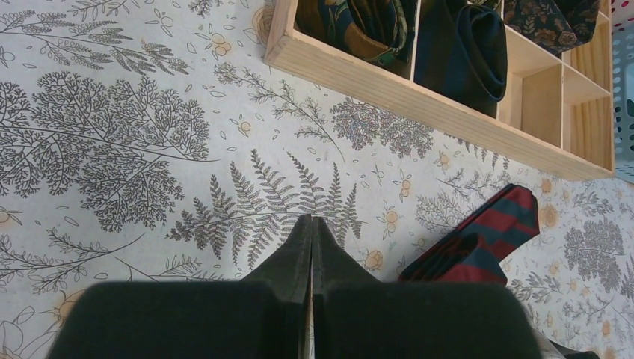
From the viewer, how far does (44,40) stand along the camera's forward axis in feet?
0.662

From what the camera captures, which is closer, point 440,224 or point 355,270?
point 355,270

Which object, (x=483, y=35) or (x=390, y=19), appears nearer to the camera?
(x=390, y=19)

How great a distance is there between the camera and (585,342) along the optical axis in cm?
41.5

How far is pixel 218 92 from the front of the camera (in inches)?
9.68

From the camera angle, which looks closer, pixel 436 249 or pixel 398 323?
pixel 398 323

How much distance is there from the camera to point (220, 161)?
241 mm

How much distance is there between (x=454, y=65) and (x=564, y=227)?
11.84 inches

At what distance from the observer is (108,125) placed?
0.695 ft

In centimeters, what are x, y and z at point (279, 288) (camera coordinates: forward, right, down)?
(7.2, -0.9, 2.4)

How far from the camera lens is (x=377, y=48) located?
0.229 metres

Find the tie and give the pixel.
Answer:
(485, 239)

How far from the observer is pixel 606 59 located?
0.429m

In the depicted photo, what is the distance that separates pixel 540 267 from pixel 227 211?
384mm

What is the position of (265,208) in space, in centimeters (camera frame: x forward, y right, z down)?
(25.2, -4.1, 2.0)

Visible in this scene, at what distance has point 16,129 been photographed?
0.192m

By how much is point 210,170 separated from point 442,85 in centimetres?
21.5

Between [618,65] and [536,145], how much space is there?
250mm
